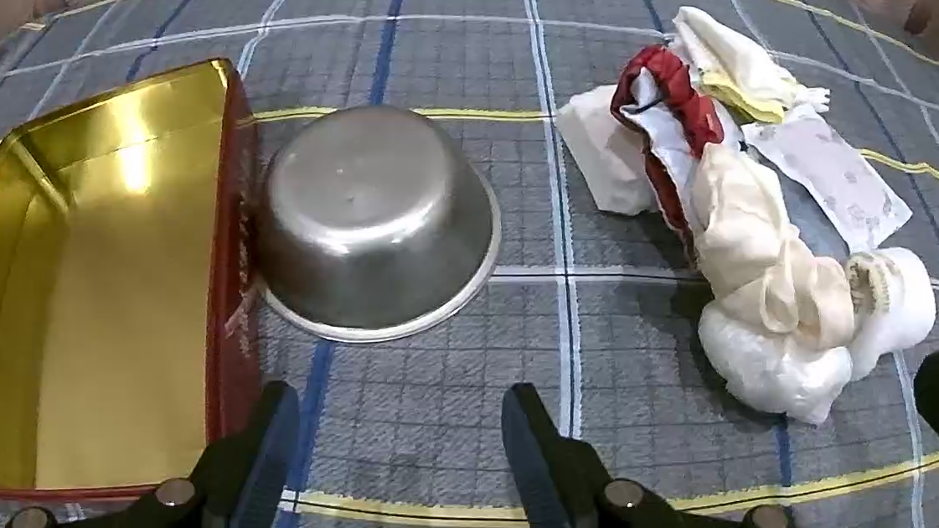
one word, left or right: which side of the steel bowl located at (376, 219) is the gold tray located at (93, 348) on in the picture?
Left.
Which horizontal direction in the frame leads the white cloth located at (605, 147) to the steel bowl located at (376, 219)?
Left.
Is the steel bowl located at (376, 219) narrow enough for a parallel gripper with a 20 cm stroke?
Yep.
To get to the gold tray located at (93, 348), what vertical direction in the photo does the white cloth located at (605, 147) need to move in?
Down.
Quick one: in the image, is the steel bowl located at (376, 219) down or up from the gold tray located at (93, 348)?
Up.
